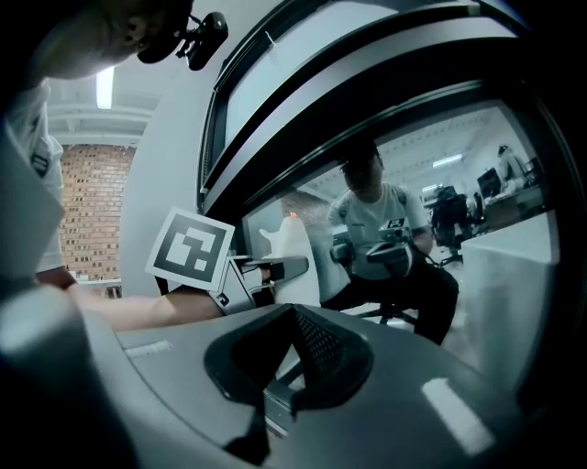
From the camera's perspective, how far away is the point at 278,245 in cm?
20.2

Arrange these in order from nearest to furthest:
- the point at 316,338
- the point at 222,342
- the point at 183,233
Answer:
1. the point at 222,342
2. the point at 316,338
3. the point at 183,233

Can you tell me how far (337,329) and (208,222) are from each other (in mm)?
131

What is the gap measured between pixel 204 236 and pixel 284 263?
9.4 centimetres

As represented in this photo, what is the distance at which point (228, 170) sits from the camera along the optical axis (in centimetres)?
30.0

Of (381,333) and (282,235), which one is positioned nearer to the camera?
(381,333)

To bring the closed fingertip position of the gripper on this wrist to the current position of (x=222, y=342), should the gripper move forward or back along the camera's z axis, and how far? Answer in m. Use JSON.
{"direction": "back", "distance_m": 0.060}

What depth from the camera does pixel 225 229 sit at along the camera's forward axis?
12.3 centimetres

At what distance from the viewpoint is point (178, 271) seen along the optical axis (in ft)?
0.30

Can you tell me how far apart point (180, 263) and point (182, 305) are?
0.04 meters

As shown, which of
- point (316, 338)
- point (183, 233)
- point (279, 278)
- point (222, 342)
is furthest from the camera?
point (279, 278)

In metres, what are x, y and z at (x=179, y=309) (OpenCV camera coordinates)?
(-0.102, 0.065, 0.093)

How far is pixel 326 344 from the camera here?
65mm

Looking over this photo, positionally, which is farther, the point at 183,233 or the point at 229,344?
the point at 183,233

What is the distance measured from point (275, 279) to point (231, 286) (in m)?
0.06

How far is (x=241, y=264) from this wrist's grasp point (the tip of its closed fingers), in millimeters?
61

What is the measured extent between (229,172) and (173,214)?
0.790ft

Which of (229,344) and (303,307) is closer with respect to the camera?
(229,344)

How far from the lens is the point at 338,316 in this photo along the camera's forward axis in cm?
7.6

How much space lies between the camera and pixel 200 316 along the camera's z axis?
0.10 m

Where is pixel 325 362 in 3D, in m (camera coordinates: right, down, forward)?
(0.018, 0.077, 0.066)

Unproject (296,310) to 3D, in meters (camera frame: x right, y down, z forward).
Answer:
(0.001, 0.055, 0.095)

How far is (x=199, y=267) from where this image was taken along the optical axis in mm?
100

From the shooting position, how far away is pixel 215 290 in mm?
101

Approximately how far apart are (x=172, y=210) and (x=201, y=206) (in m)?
0.42

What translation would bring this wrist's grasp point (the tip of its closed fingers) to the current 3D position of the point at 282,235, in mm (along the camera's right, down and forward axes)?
(-11, -53, 96)

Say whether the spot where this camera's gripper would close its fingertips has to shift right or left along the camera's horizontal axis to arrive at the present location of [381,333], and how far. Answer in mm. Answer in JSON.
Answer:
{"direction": "right", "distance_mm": 47}
